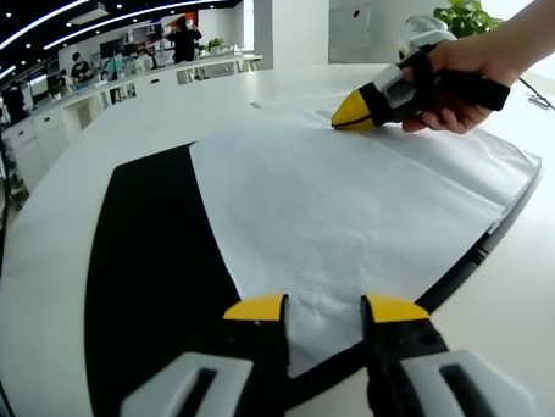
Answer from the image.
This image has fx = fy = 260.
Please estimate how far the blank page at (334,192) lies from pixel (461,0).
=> Best guess: 0.95 m.
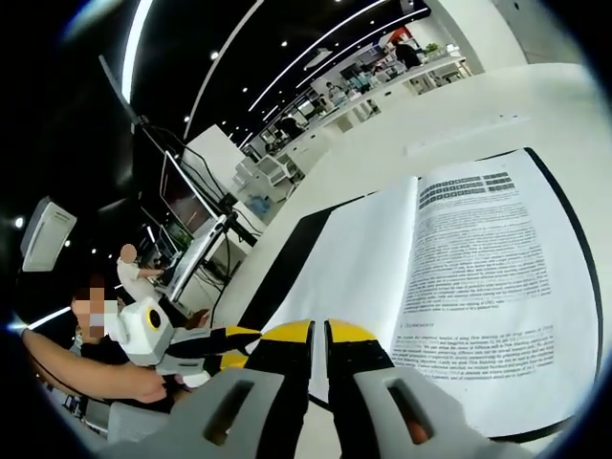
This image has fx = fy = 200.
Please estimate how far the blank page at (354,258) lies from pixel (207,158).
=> Best guess: 4.59 m.
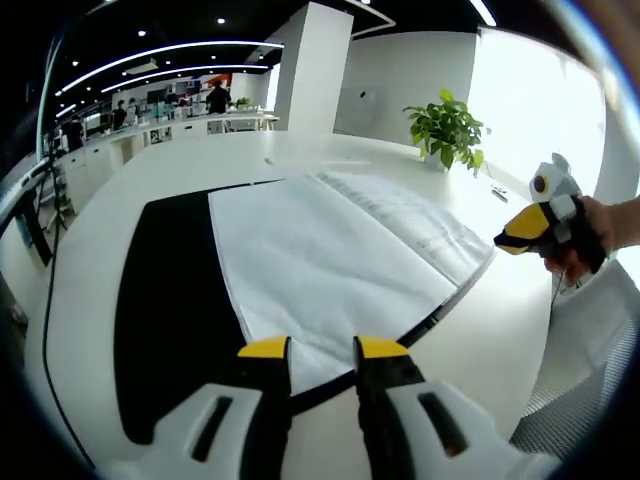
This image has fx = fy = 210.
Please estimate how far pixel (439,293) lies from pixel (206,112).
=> Best guess: 4.91 m.
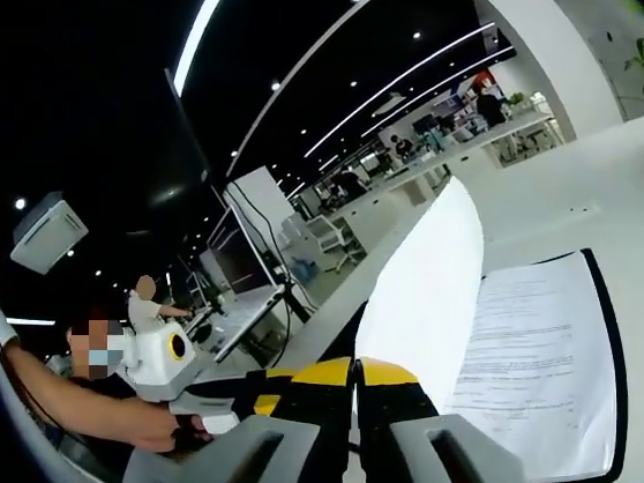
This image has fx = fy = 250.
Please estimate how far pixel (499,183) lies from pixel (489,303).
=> Best guess: 0.63 m.
